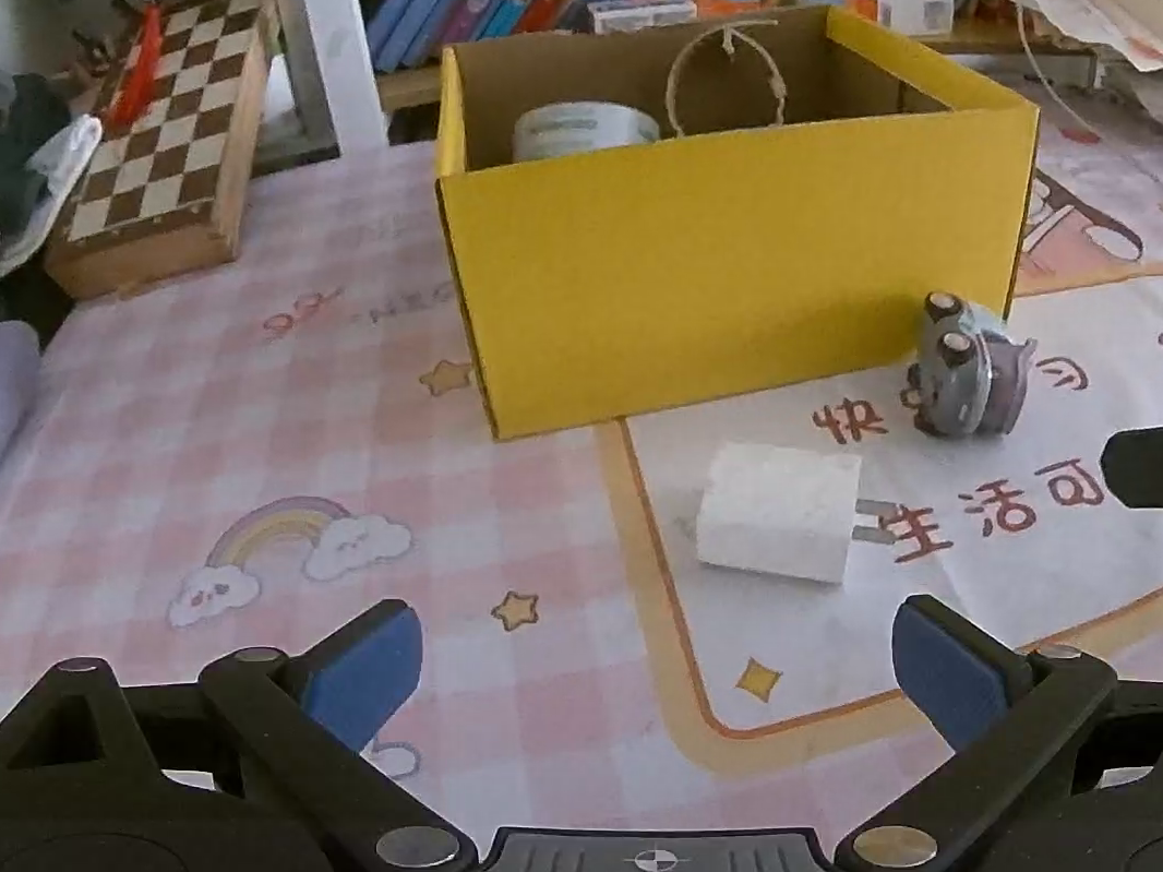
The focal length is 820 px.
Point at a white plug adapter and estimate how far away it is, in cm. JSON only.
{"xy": [778, 513], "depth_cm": 25.7}
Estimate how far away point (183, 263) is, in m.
0.470
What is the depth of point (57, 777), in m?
0.058
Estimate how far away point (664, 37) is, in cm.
43.6
